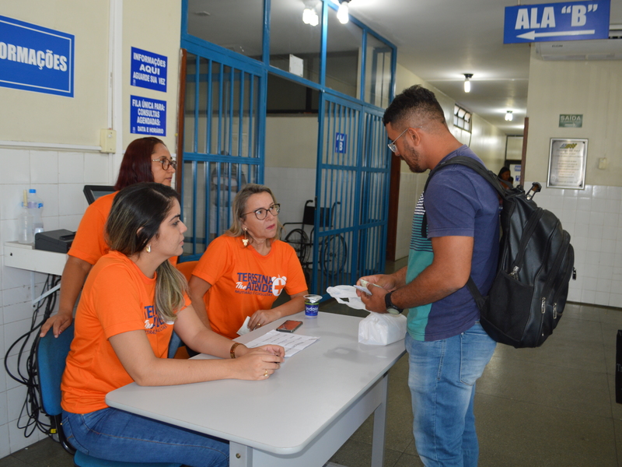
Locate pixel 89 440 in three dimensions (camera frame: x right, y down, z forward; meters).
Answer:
(-0.68, 0.63, 1.54)

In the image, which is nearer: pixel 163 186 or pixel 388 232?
pixel 163 186

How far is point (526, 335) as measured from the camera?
5.00 feet

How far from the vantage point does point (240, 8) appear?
12.8ft

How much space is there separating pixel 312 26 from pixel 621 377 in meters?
4.17

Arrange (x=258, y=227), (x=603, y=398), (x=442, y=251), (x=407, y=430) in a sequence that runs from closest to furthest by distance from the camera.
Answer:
(x=442, y=251), (x=258, y=227), (x=407, y=430), (x=603, y=398)

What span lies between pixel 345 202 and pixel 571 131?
2823 mm

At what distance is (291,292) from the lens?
2.57 metres

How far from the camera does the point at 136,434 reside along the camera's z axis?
60.7 inches

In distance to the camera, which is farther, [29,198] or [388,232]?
[388,232]

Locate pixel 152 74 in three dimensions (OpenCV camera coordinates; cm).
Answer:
(-96, -97, 307)

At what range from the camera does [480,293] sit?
1.61m

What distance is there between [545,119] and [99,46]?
521cm

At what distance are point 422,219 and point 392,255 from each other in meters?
6.94

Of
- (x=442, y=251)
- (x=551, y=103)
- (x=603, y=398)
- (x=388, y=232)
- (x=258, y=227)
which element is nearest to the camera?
(x=442, y=251)

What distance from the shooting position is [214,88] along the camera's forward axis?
3619 mm

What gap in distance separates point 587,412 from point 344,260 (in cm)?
318

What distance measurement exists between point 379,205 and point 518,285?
541 centimetres

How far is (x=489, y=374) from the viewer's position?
3.80 m

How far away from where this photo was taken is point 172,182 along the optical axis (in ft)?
10.5

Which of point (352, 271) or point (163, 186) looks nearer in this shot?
point (163, 186)

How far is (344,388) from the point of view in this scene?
153 centimetres

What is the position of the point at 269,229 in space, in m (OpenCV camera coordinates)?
(-0.20, -0.02, 2.43)
